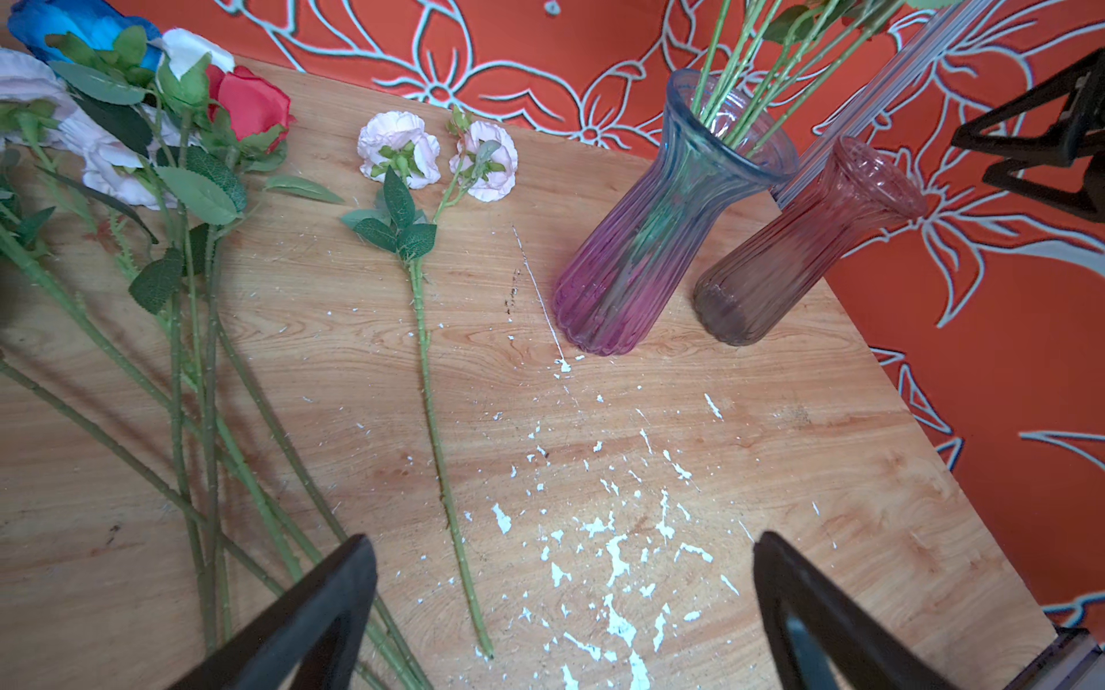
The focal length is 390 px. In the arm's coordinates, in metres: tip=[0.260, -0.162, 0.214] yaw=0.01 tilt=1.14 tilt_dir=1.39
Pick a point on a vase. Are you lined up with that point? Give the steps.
Vase: at (619, 279)
Going straight down, the gripper lands at: (437, 603)
Error right in the picture ≈ 0.100 m
Error up in the picture ≈ 0.215 m
Picture right, in the arm's axes = (cos(yaw), sin(yaw)) = (cos(0.01), sin(0.01)) = (1.000, 0.010)
Picture up, in the arm's axes = (-sin(yaw), cos(yaw)) = (-0.010, 1.000)
Move = error right · picture right + error up · picture up = 0.100 · (1.000, 0.010) + 0.215 · (-0.010, 1.000) = (0.098, 0.216) m
New position = tip + move = (0.260, -0.162) + (0.098, 0.216) = (0.358, 0.054) m
Length of the move = √(0.098² + 0.216²) = 0.237 m
Lined up (within 0.02 m)? 0.237 ≥ 0.02, so no
